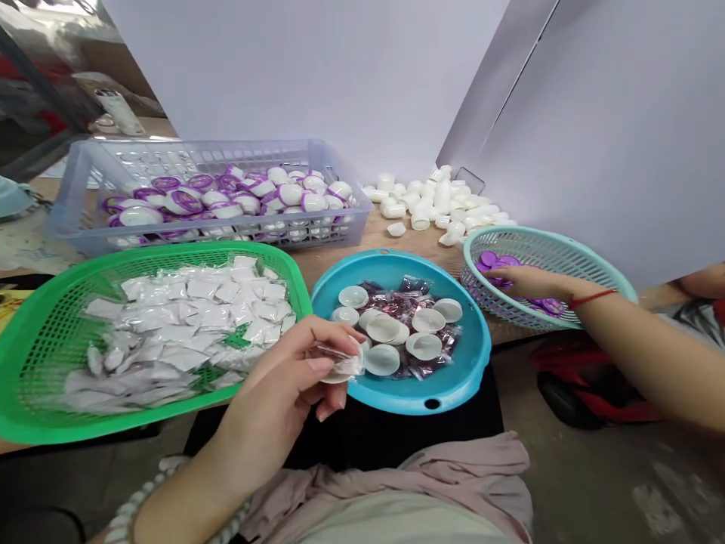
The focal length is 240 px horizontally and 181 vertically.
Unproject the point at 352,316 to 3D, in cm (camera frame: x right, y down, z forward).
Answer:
(-1.4, 8.3, 33.5)

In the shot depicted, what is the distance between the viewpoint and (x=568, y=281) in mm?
301

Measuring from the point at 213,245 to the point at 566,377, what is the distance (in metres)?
1.462

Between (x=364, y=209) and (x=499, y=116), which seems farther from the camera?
(x=499, y=116)

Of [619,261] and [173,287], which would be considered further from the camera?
[619,261]

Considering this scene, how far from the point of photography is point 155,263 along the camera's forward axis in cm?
35.2

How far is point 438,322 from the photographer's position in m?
0.334

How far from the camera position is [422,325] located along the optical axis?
0.335 meters

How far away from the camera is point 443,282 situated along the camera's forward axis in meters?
0.375

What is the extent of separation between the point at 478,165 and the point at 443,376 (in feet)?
2.849

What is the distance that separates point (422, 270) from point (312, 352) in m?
0.265

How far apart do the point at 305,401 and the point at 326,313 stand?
16.8 cm

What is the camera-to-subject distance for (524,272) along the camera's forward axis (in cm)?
35.7

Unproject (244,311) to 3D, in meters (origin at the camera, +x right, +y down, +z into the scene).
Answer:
(-0.170, 0.077, 0.354)

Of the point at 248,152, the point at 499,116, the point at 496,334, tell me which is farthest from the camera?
the point at 499,116

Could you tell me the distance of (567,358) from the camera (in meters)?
1.011

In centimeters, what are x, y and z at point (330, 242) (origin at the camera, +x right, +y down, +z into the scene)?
(-6.7, -8.3, 51.4)

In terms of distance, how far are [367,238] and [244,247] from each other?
276mm

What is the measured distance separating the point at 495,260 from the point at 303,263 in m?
0.421

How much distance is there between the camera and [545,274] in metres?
0.325

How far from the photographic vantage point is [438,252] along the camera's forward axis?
53.8cm

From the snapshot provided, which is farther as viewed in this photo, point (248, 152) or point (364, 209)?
point (248, 152)

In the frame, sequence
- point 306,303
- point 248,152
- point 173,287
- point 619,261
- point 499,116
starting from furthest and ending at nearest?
point 619,261 > point 499,116 > point 248,152 > point 173,287 > point 306,303
